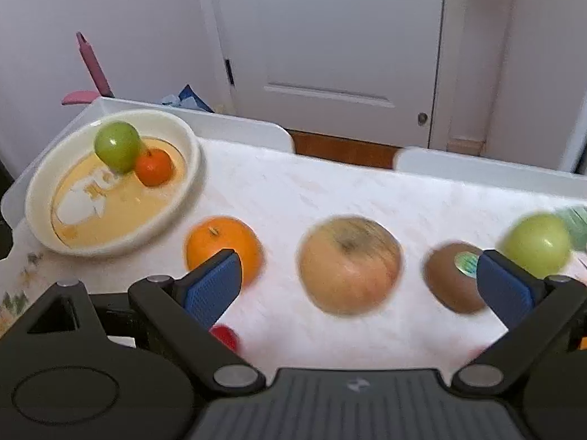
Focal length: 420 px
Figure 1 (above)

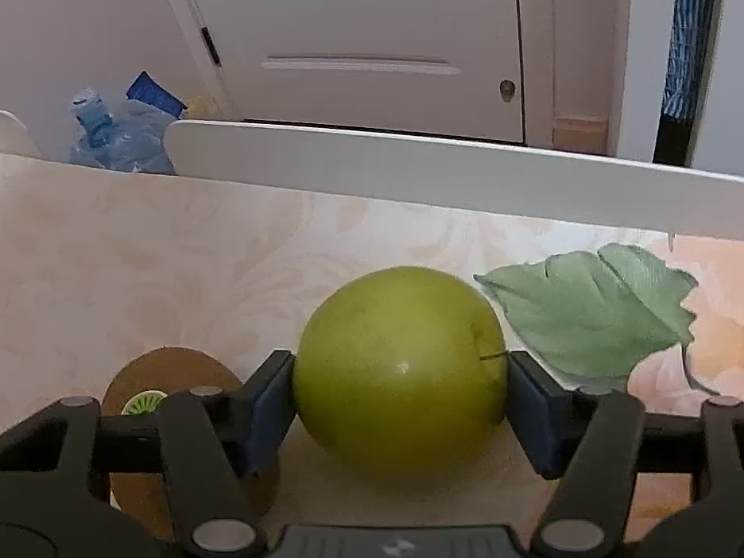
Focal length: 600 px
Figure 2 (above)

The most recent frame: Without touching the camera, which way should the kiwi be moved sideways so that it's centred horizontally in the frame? Right
